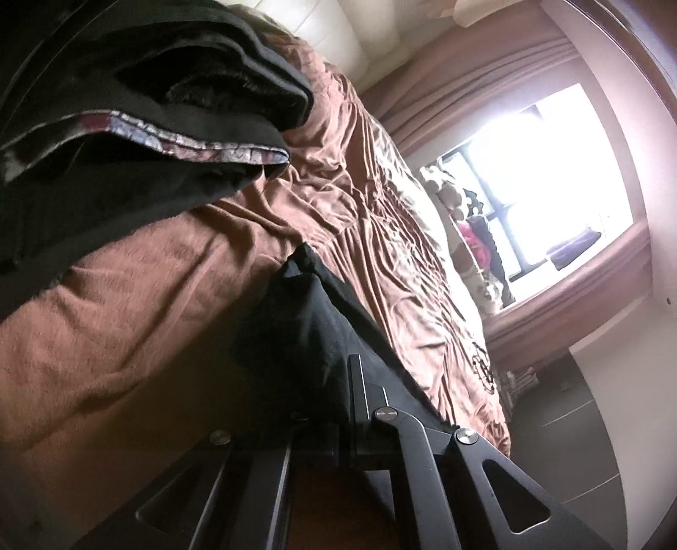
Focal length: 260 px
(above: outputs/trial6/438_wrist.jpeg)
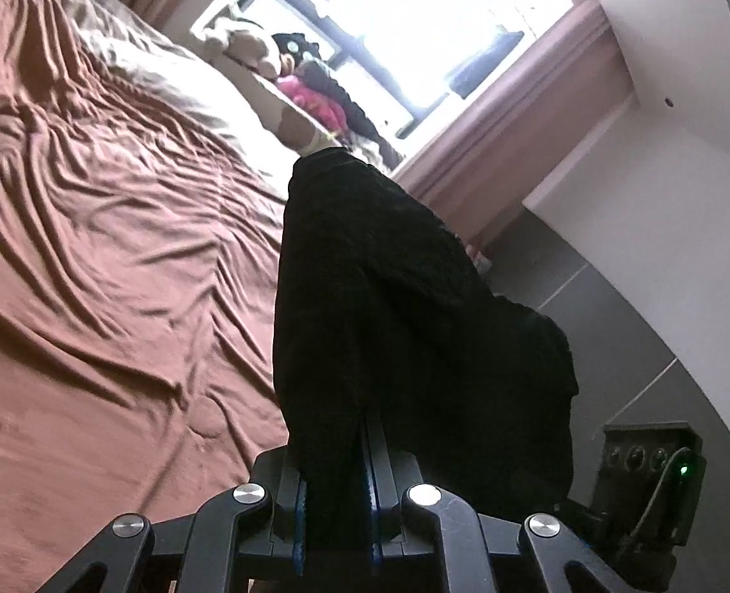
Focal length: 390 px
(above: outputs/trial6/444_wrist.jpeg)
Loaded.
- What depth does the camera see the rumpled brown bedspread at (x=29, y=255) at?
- 1.0 ft
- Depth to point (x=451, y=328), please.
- 0.5 ft
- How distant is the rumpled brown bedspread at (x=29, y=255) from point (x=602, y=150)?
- 8.3 ft
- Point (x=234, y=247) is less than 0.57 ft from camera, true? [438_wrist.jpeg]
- nope
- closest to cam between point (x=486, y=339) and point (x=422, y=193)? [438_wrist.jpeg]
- point (x=422, y=193)
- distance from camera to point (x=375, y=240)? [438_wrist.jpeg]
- 1.8 ft
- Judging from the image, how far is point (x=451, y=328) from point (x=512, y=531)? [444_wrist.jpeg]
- 0.3 ft
